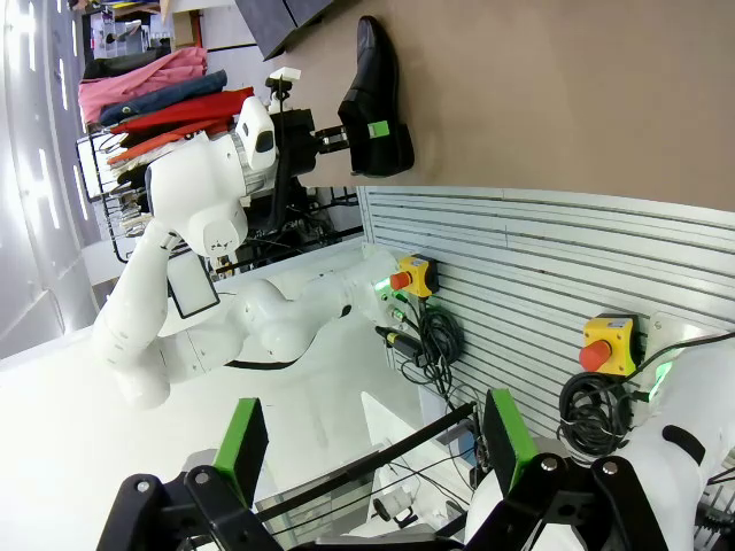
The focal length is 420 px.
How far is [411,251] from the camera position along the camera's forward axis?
3.310 feet

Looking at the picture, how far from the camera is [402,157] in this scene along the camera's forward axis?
2.116 ft

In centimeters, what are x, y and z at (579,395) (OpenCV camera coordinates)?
(36.5, 19.8, 64.3)

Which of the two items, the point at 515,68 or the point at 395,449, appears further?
the point at 395,449

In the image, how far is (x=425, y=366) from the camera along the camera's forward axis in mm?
1042

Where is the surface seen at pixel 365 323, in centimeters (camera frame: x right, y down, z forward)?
(-1.0, 13.3, 132.4)

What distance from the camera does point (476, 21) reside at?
44.6 cm

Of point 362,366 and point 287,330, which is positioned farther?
point 362,366

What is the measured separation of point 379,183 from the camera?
0.776 metres

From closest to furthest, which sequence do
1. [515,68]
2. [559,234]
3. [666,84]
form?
[666,84]
[515,68]
[559,234]

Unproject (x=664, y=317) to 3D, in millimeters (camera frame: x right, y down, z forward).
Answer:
(418, 51, 486)

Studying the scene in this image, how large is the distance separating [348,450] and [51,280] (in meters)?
4.038

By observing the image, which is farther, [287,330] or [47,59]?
[47,59]

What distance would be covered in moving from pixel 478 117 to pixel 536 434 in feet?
2.150

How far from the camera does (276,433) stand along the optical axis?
1264 mm

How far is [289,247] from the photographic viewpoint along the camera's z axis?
3333 millimetres

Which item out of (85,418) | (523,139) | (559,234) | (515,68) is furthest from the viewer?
(85,418)

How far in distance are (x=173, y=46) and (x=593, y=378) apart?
7059 mm

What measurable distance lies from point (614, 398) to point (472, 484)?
444 millimetres

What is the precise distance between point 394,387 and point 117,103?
1.886 metres

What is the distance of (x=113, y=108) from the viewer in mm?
1701

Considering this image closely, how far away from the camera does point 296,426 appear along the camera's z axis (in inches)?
50.70

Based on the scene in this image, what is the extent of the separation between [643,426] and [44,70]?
20.607ft
